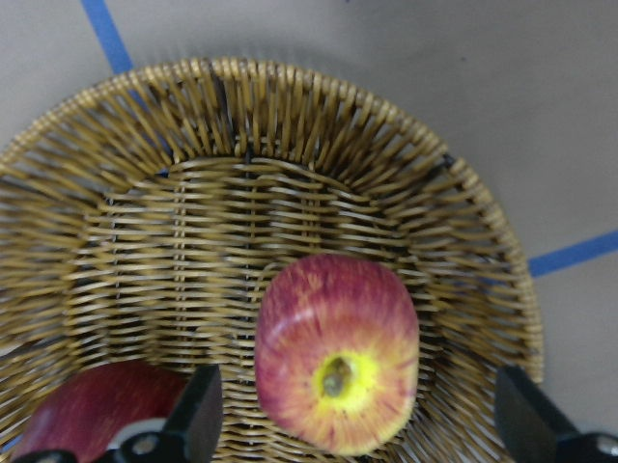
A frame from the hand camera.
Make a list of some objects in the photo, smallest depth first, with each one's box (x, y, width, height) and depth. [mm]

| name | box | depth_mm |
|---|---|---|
| red apple | [255, 255, 164, 200] | 141 |
| red apple | [14, 361, 172, 102] | 161 |
| brown wicker basket | [0, 59, 543, 403] | 196 |

